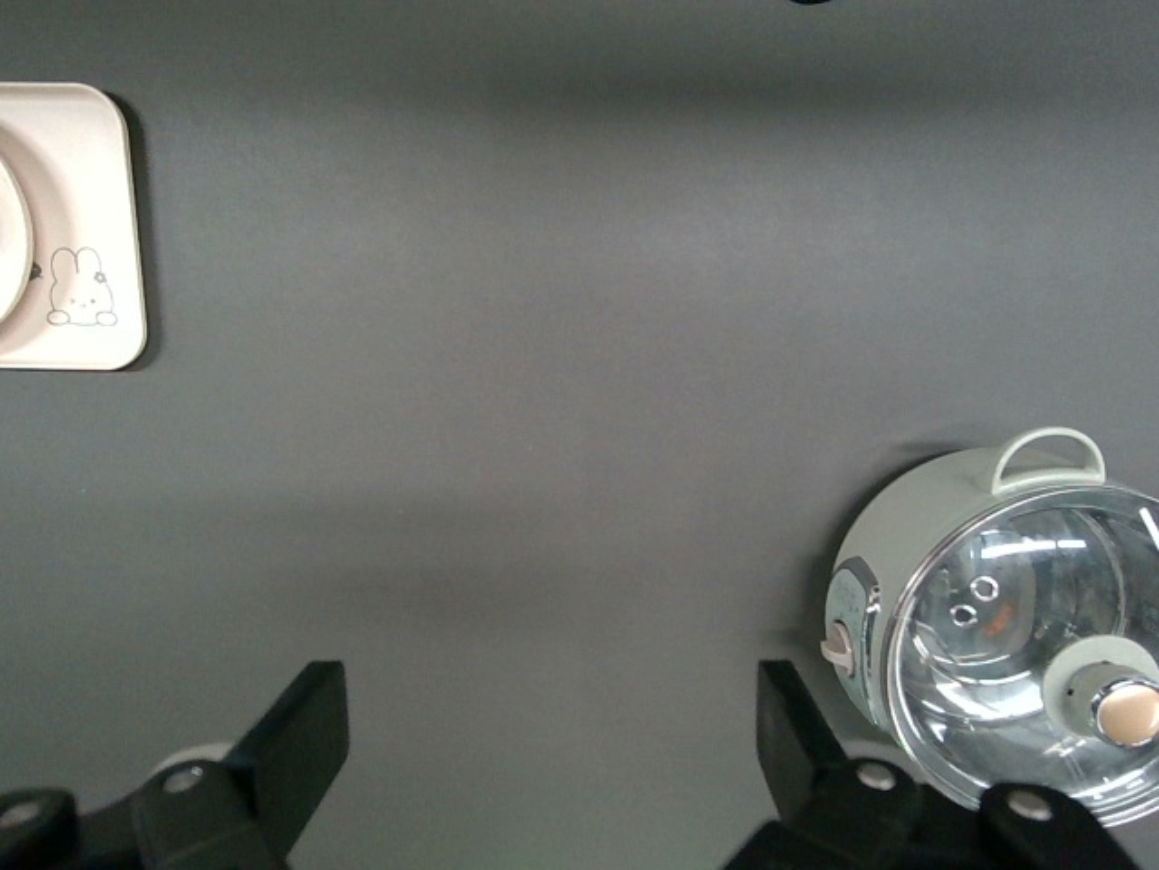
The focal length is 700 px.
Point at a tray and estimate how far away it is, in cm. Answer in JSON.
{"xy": [75, 218], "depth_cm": 56.0}
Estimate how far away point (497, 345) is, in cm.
56.7
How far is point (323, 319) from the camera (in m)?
0.569
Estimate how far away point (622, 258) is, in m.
0.551
